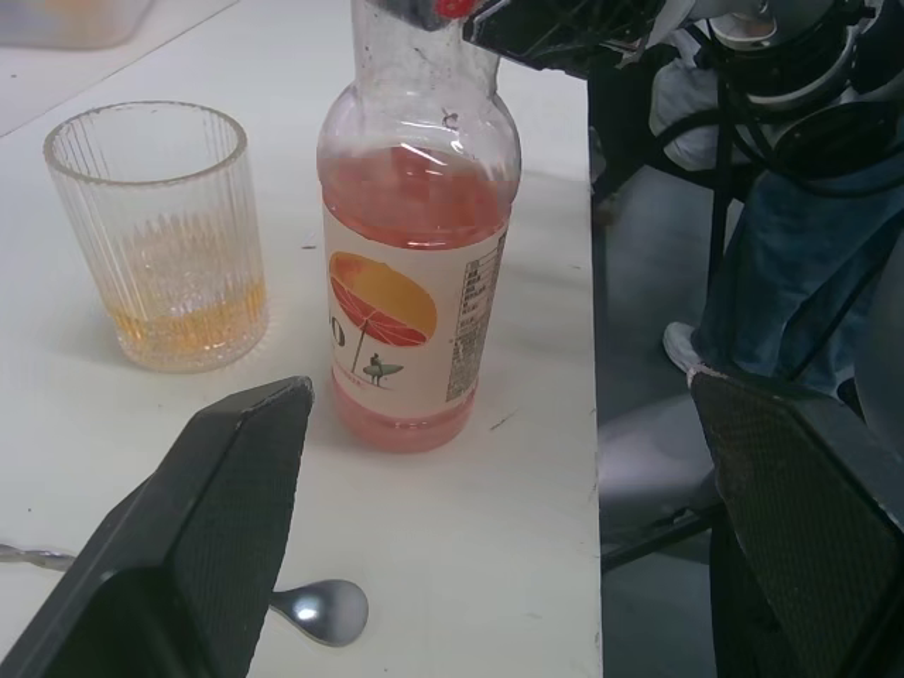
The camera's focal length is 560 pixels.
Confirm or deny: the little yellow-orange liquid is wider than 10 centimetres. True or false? False
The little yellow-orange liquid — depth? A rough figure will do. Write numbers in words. Twenty-one centimetres
